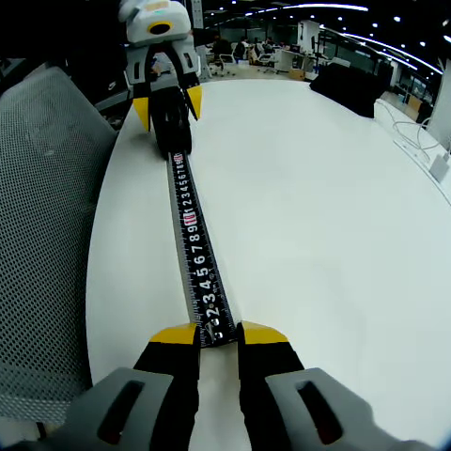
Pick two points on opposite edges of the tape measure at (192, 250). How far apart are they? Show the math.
Physical size ≈ 2.7 cm
Opposite edges: (178, 254), (211, 245)
Size in the image = √((211 - 178)² + (254 - 245)²) = 34 px
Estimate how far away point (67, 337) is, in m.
0.12
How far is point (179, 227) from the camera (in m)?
0.17
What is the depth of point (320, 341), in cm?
11.4
